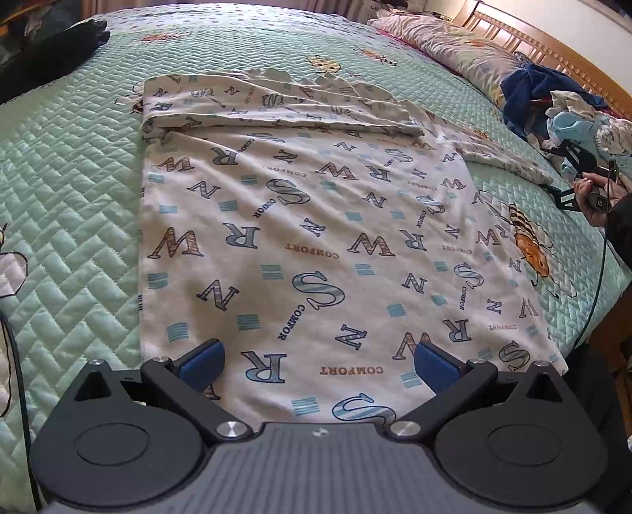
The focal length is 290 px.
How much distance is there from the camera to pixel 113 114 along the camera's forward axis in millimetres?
236

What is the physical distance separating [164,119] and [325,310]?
8.41 inches

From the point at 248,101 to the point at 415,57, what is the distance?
1004mm

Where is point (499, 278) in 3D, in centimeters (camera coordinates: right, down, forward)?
(16.3, 0.5, 23.2)

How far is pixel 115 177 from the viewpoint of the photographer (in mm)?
187

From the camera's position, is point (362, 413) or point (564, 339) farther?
point (564, 339)

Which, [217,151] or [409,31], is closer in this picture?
[217,151]

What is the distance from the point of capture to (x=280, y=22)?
72.5 cm

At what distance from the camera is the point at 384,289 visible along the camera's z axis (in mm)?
195

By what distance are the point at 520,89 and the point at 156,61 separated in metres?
1.002

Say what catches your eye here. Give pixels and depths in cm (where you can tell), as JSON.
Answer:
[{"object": "wooden headboard", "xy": [553, 51]}, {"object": "letter-printed garment", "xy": [316, 237], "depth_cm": 19.9}, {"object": "patterned pillow", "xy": [454, 48], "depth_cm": 87.3}, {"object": "green quilted bedspread", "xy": [71, 190], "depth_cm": 16.9}]

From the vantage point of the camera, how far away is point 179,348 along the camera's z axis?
13.0cm

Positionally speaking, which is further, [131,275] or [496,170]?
[496,170]

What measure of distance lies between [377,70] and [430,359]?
641mm

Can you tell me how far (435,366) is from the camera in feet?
0.375

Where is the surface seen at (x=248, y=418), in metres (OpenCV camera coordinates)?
(-0.035, 0.071, 0.129)

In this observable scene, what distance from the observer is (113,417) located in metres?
0.052

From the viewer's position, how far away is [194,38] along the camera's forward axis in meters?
0.448
